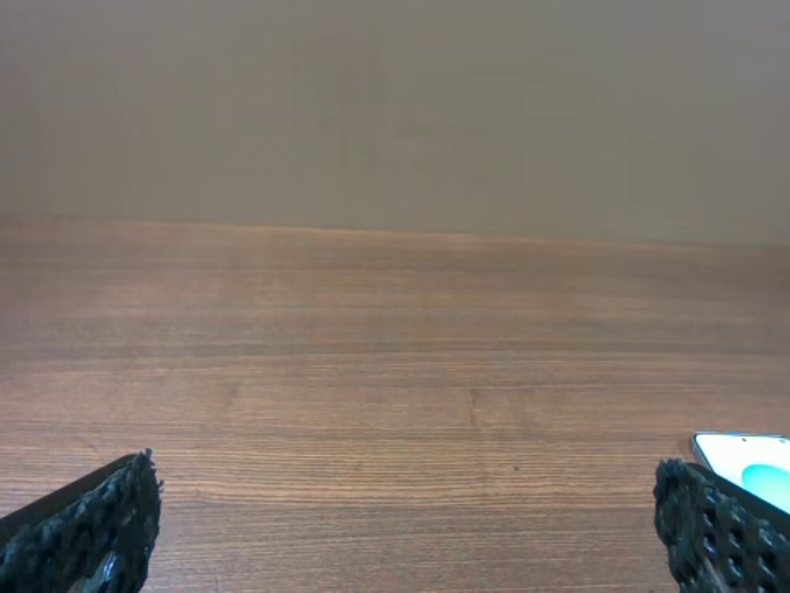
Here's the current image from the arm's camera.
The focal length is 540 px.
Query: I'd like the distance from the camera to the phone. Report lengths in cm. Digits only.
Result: 33
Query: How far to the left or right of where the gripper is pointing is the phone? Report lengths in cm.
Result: right 22
